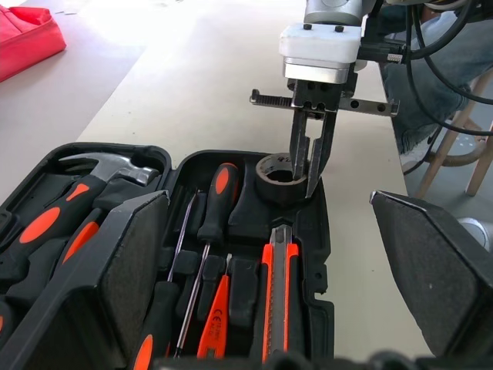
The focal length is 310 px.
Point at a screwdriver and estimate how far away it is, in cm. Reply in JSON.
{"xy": [221, 196], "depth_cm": 27.0}
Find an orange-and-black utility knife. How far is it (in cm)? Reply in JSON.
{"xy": [278, 327], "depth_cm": 20.1}
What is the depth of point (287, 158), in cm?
28.4
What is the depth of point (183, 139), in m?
0.361
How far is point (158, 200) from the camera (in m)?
0.093
